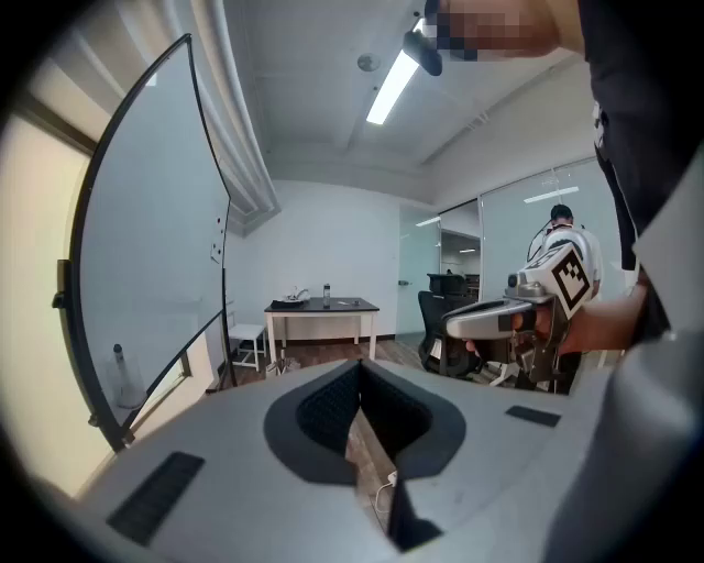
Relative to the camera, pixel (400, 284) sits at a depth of 105.8 in.
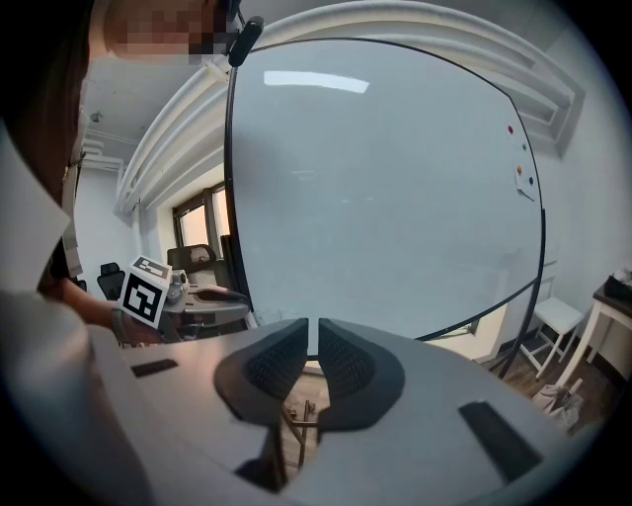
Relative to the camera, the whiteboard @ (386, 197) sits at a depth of 10.8 in.
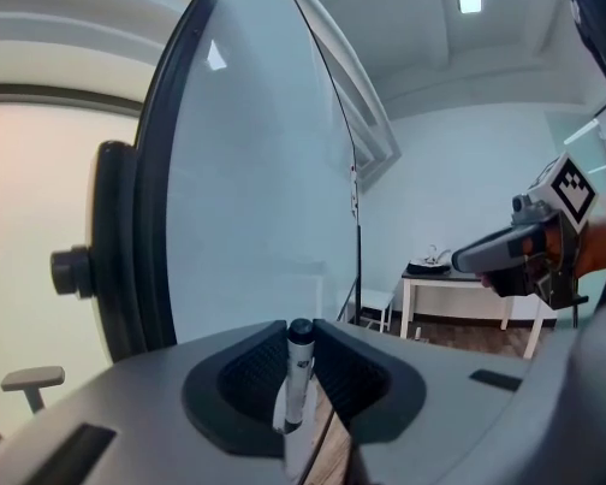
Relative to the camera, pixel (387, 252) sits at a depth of 81.3 in.
